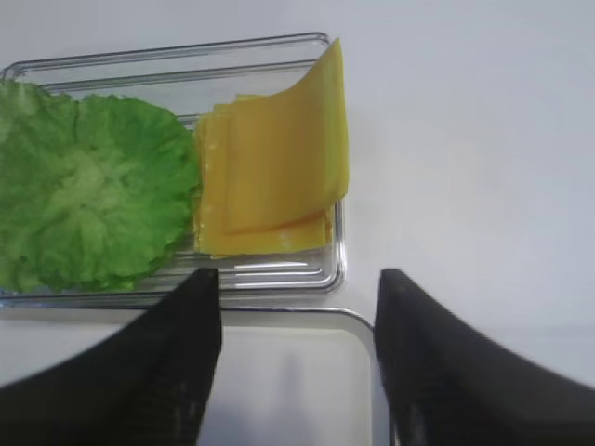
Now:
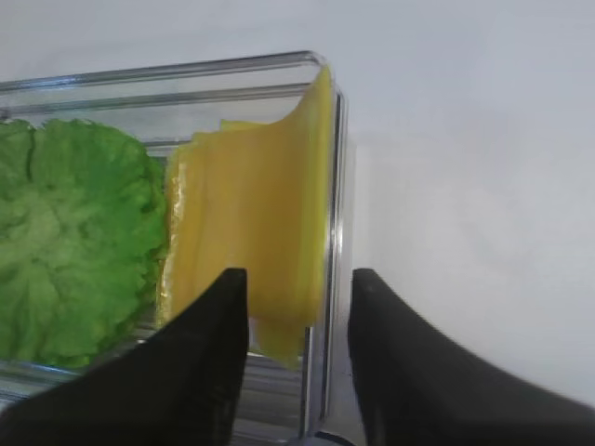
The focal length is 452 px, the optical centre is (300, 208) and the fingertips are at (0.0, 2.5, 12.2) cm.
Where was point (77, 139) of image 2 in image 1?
[116, 109]
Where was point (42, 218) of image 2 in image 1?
[88, 172]
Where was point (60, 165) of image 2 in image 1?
[102, 130]
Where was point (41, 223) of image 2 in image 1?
[88, 175]
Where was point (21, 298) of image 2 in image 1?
[74, 235]
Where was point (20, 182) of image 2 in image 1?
[69, 142]
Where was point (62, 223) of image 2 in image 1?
[105, 176]
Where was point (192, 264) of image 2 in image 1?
[225, 199]
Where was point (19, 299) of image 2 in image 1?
[72, 236]
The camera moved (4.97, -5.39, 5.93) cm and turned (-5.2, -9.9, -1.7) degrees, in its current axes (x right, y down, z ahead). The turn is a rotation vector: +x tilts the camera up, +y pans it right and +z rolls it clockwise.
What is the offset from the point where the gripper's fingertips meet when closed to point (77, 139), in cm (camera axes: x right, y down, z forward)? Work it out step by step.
Same point in image 1: (116, 109)
Lens distortion: small
Without the rotation = (116, 109) rotated by (5.2, 9.9, 1.7) degrees = (202, 67)
Parallax in x = 202 − 77 = 125 px
Pixels from centre = 202 − 300 = -98 px
Depth = (focal length × move right − pixels from centre × move ahead) / parallax = (452 × 4.97 − (-98) × 5.93) / 125 = (2246.44 − (-581.14)) / 125 = 2827.58 / 125 = 22.6 cm
Right of the camera ≈ -11.0 cm
Down from the camera ≈ -3.4 cm
Offset = (right, down, depth) − fingertips = (-11.0, -3.4, 22.6) − (0.0, 2.5, 12.2) = (-11.0, -5.9, 10.4) cm
Would closing now pinch that exact spot? no
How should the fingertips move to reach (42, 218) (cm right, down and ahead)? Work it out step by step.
Same point in image 1: (88, 172)
Lens distortion: small
Without the rotation = (88, 172) rotated by (5.2, 9.9, 1.7) degrees = (177, 129)
Parallax in x = 177 − 42 = 135 px
Pixels from centre = 177 − 300 = -123 px
Depth = (focal length × move right − pixels from centre × move ahead) / parallax = (452 × 4.97 − (-123) × 5.93) / 135 = (2246.44 − (-729.39)) / 135 = 2975.83 / 135 = 22.0 cm
Right of the camera ≈ -12.3 cm
Down from the camera ≈ 0.5 cm
Offset = (right, down, depth) − fingertips = (-12.3, 0.5, 22.0) − (0.0, 2.5, 12.2) = (-12.3, -2.0, 9.8) cm
Would closing now pinch that exact spot? no
